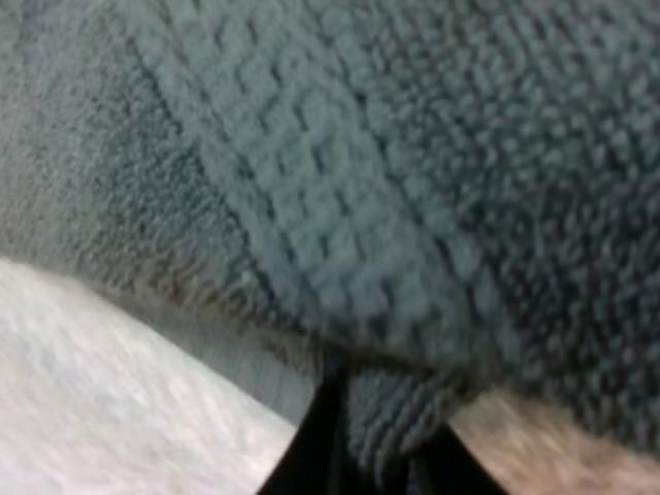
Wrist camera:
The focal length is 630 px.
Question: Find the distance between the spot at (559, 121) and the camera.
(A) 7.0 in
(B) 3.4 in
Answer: (B) 3.4 in

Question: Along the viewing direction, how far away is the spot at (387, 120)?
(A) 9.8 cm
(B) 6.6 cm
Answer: (A) 9.8 cm

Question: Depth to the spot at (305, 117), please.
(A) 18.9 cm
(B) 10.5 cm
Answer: (B) 10.5 cm

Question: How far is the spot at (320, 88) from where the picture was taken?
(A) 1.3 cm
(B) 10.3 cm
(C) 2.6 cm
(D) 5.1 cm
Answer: (B) 10.3 cm

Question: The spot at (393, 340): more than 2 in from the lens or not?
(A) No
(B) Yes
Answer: (B) Yes

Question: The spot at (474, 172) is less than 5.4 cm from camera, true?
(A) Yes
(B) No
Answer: (B) No

